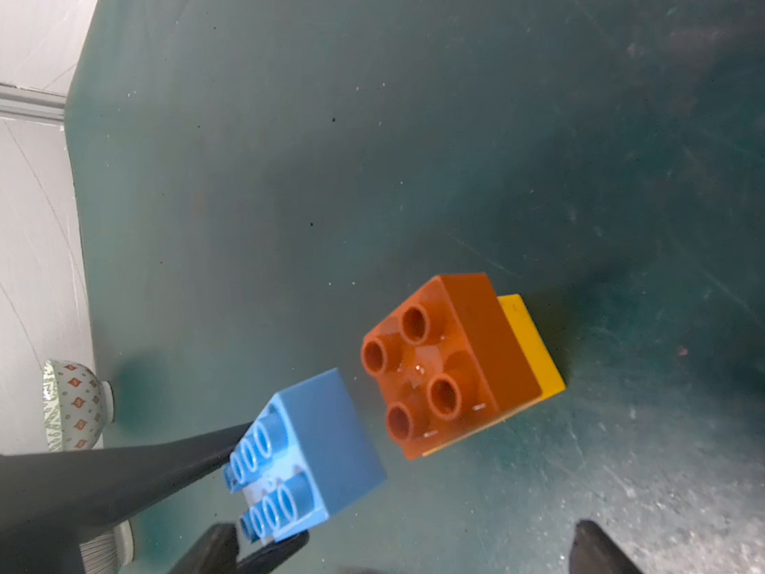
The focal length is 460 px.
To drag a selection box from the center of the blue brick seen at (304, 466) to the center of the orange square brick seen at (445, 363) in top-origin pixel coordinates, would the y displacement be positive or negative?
negative
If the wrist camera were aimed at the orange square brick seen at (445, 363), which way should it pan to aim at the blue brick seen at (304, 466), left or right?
left
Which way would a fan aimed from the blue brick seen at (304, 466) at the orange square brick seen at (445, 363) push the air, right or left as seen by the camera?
right
